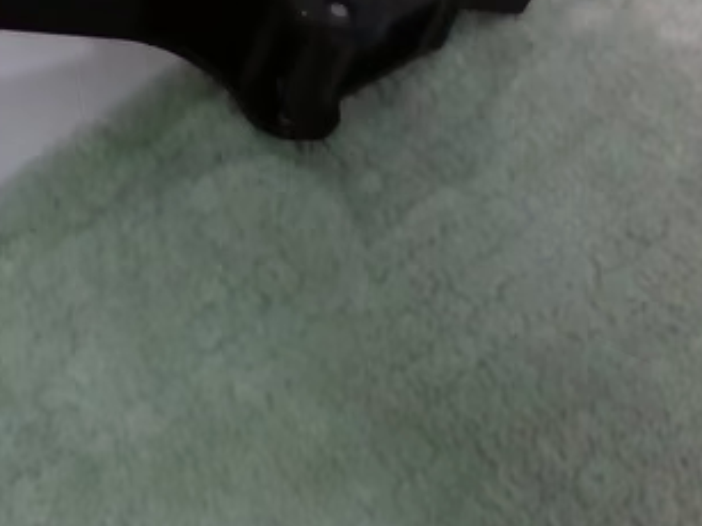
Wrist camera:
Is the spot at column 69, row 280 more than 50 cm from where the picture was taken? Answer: no
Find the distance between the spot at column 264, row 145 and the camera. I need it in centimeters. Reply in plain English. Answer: The distance from the camera to the spot at column 264, row 145 is 28.0 cm.
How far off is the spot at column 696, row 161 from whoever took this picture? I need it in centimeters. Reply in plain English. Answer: In camera coordinates, the spot at column 696, row 161 has a depth of 27.1 cm.
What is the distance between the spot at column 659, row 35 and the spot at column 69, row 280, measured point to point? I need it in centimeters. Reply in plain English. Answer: Measured in 3D, the distance from the spot at column 659, row 35 to the spot at column 69, row 280 is 12.7 cm.
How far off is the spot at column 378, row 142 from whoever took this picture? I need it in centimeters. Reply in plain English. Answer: Relative to the camera, the spot at column 378, row 142 sits at a depth of 27.8 cm.
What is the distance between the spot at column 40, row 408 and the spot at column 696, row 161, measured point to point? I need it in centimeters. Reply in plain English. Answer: The actual distance between the spot at column 40, row 408 and the spot at column 696, row 161 is close to 13.2 cm.
